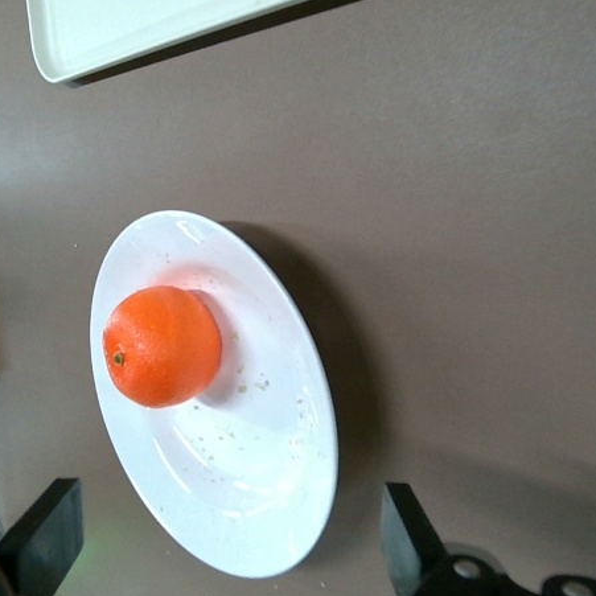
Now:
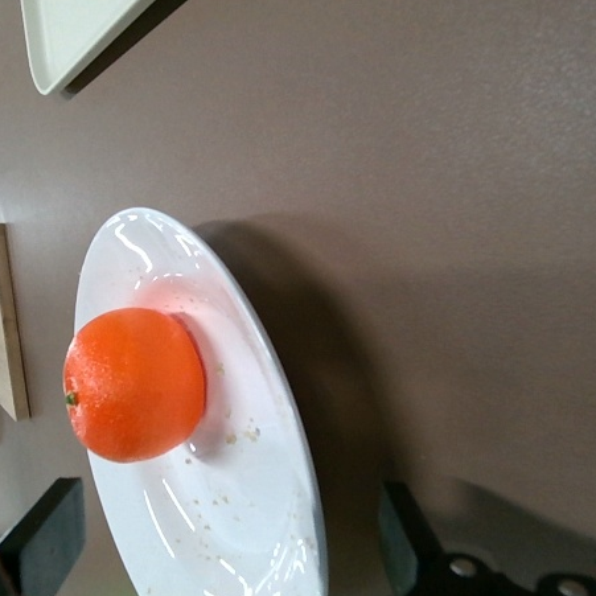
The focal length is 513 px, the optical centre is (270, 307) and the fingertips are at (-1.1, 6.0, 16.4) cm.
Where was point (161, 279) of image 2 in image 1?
[186, 263]
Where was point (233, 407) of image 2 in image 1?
[245, 365]
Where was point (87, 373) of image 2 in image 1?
[138, 339]
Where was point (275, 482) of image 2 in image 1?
[280, 419]
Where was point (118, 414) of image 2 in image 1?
[163, 370]
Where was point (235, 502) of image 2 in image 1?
[241, 437]
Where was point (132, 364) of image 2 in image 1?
[173, 332]
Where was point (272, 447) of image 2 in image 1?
[280, 394]
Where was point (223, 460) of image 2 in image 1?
[232, 405]
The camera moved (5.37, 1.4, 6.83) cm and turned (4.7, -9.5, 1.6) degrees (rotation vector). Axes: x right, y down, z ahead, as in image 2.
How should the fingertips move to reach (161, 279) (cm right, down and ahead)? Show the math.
Match in image 1: (186, 263)
Lens distortion: small
With the camera's turn undone = (186, 263) rotated by (-4.7, 9.5, -1.6) degrees = (271, 307)
Disparity in x = 271 - 161 = 110 px
Pixels from centre = 271 - 270 = 1 px
Depth = (focal length × move right - pixels from centre × move ahead) / disparity = (513 × 5.37 - 1 × 6.83) / 110 = (2754.81 - 6.83) / 110 = 2747.98 / 110 = 25.0 cm
Right of the camera = (x - centre x) × depth / focal length = (161 - 270) × 25.0 / 513 = -5.3 cm
Down from the camera = (y - centre y) × depth / focal length = (279 - 307) × 25.0 / 513 = -1.4 cm
From the fingertips = (right, down, depth) - fingertips = (-5.3, -1.4, 25.0) - (-1.1, 6.0, 16.4) = (-4.2, -7.4, 8.6) cm
Would closing now pinch that exact spot? no
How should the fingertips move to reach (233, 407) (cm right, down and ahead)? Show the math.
Match in image 1: (245, 365)
Lens distortion: small
With the camera's turn undone = (245, 365) rotated by (-4.7, 9.5, -1.6) degrees = (333, 408)
Disparity in x = 333 - 233 = 100 px
Pixels from centre = 333 - 270 = 63 px
Depth = (focal length × move right - pixels from centre × move ahead) / disparity = (513 × 5.37 - 63 × 6.83) / 100 = (2754.81 - 430.29) / 100 = 2324.52 / 100 = 23.2 cm
Right of the camera = (x - centre x) × depth / focal length = (233 - 270) × 23.2 / 513 = -1.7 cm
Down from the camera = (y - centre y) × depth / focal length = (407 - 307) × 23.2 / 513 = 4.5 cm
From the fingertips = (right, down, depth) - fingertips = (-1.7, 4.5, 23.2) - (-1.1, 6.0, 16.4) = (-0.6, -1.5, 6.8) cm
Would closing now pinch that exact spot? no
